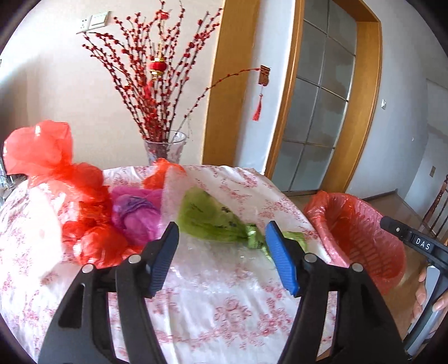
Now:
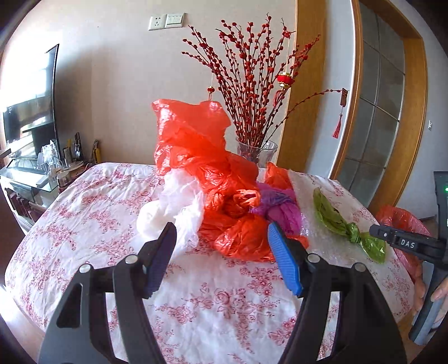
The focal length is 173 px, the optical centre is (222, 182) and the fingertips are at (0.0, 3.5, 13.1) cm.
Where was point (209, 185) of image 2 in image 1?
[73, 197]
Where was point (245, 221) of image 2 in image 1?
[89, 232]
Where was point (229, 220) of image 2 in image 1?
[80, 231]
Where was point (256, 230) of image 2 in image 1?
[96, 241]
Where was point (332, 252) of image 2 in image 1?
[210, 265]
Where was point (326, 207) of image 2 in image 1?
[204, 207]
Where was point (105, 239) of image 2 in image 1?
[17, 253]
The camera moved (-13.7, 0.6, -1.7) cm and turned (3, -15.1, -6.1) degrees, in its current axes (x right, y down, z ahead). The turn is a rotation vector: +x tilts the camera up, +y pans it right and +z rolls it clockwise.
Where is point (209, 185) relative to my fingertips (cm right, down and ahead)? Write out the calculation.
Same point in image 1: (73, 197)
Lens distortion: too large to triangulate
Depth by eye: about 23.2 cm
Right of the camera = (x - centre x) * depth / focal length = (209 - 222) * 23.2 / 173 = -1.7 cm
Down from the camera = (y - centre y) * depth / focal length = (185 - 182) * 23.2 / 173 = 0.4 cm
Offset = (right, down, depth) - fingertips = (-1.7, 0.4, 23.2) - (0.0, 3.5, 13.1) = (-1.7, -3.1, 10.1) cm
Would the fingertips close on that exact spot? no
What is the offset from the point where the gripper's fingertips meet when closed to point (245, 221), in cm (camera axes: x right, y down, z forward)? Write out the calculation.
Same point in image 1: (89, 232)
Lens distortion: too large to triangulate
Depth by eye: about 19.2 cm
Right of the camera = (x - centre x) * depth / focal length = (245 - 222) * 19.2 / 173 = 2.6 cm
Down from the camera = (y - centre y) * depth / focal length = (221 - 182) * 19.2 / 173 = 4.3 cm
Offset = (right, down, depth) - fingertips = (2.6, 4.3, 19.2) - (0.0, 3.5, 13.1) = (2.6, 0.8, 6.1) cm
Would the fingertips close on that exact spot? no
